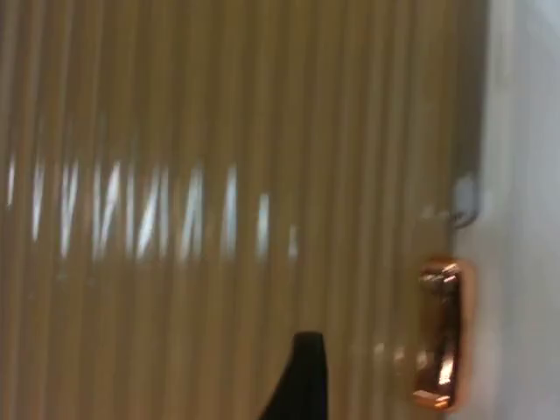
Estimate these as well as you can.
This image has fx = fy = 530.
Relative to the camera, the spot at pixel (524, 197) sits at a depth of 0.21 m.
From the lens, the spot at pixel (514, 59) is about 0.21 m away.
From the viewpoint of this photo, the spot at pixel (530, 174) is 0.22 m away.
